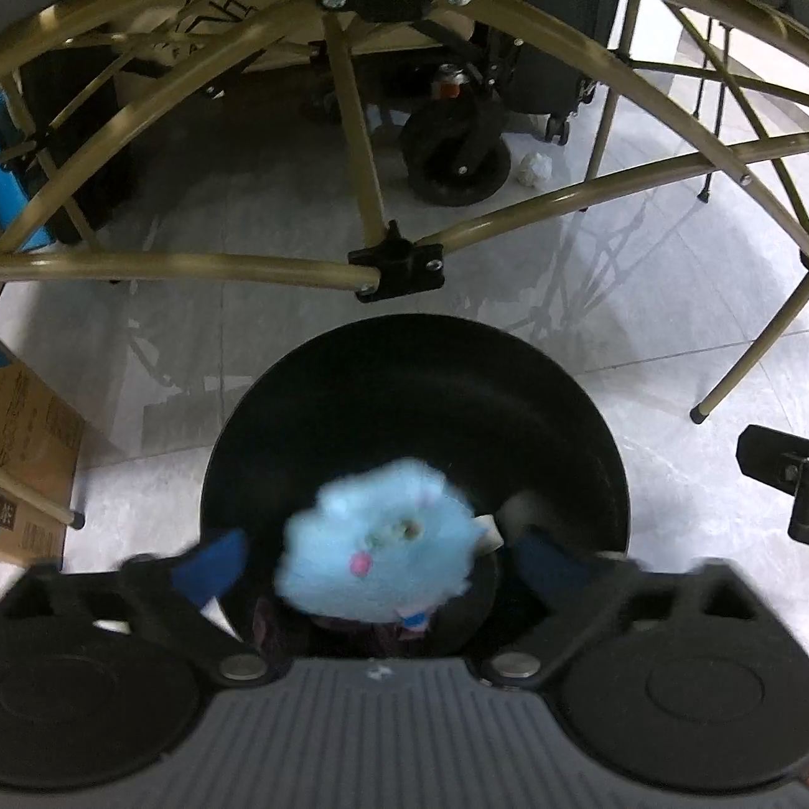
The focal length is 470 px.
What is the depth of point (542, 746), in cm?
4.3
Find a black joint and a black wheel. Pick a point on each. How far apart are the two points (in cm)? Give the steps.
Black joint: pixel (410, 268), depth ≈ 23.1 cm
Black wheel: pixel (434, 133), depth ≈ 58.9 cm
Difference across the image ≈ 34.6 cm
Depth difference = 58.9 - 23.1 = 35.8 cm
Distance = √(difference across the image² + depth difference²) = √(34.6² + 35.8²) = 49.8 cm
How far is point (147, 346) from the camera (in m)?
0.608
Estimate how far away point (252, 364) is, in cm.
58.5
